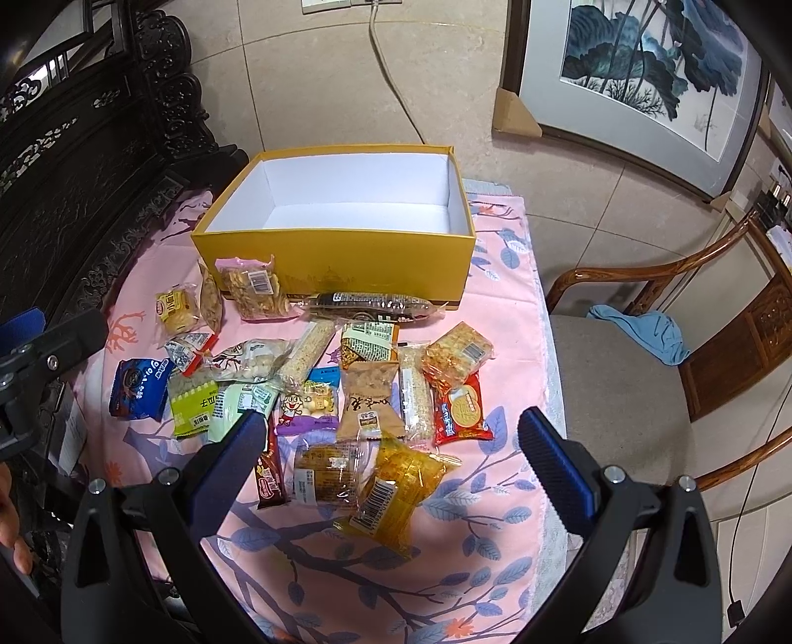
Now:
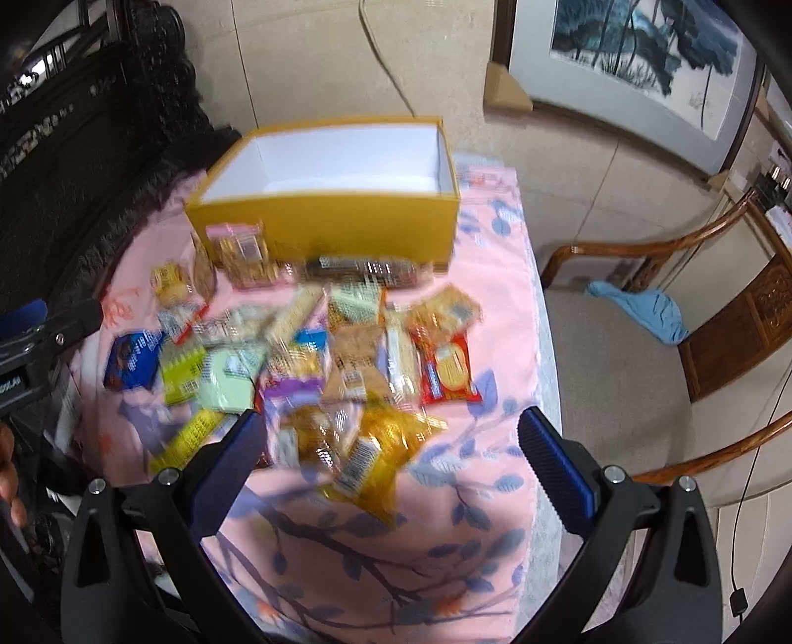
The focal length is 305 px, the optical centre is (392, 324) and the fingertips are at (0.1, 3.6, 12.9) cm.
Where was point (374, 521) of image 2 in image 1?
[390, 554]
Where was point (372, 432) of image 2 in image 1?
[388, 472]
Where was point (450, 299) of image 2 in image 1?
[464, 339]
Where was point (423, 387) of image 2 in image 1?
[436, 426]
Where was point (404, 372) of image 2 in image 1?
[418, 411]
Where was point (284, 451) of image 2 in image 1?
[301, 489]
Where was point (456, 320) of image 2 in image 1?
[470, 361]
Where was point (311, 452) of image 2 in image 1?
[328, 491]
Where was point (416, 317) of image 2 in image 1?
[429, 356]
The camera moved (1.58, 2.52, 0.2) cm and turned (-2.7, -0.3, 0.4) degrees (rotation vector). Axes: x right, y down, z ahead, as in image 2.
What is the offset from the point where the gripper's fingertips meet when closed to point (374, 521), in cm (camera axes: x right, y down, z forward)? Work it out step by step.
Same point in image 1: (390, 554)
Lens distortion: too large to triangulate
Depth by eye ≈ 23.2 cm
Right of the camera ≈ -1.7 cm
Down from the camera ≈ 17.6 cm
From the fingertips = (right, down, depth) - fingertips = (-1.7, 17.6, 23.2) - (0.1, 3.6, 12.9) = (-1.8, 14.0, 10.3) cm
Between the fingers? no
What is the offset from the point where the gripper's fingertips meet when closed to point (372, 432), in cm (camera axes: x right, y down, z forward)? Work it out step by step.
Same point in image 1: (388, 472)
Lens distortion: too large to triangulate
Depth by eye ≈ 23.4 cm
Right of the camera ≈ -1.6 cm
Down from the camera ≈ 8.7 cm
From the fingertips = (right, down, depth) - fingertips = (-1.6, 8.7, 23.4) - (0.1, 3.6, 12.9) = (-1.7, 5.1, 10.5) cm
Between the fingers? no
